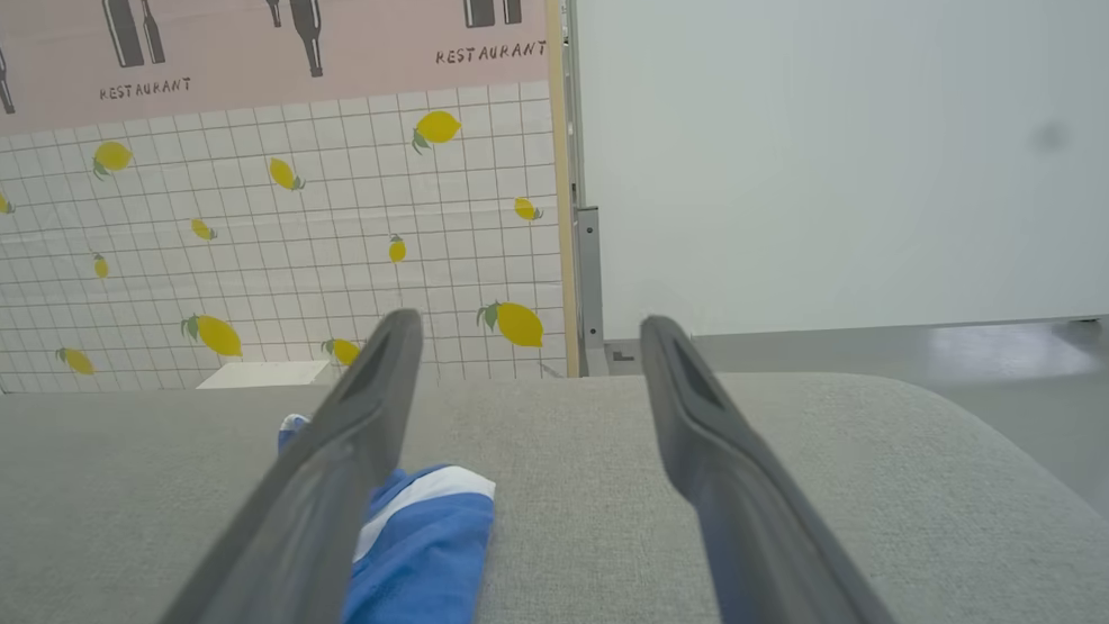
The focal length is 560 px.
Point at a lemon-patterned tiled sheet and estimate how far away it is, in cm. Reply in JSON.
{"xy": [168, 247], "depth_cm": 102.3}
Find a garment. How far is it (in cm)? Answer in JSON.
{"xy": [417, 559], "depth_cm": 24.9}
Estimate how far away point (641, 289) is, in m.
1.130
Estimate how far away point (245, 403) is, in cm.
49.2
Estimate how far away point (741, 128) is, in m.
1.012
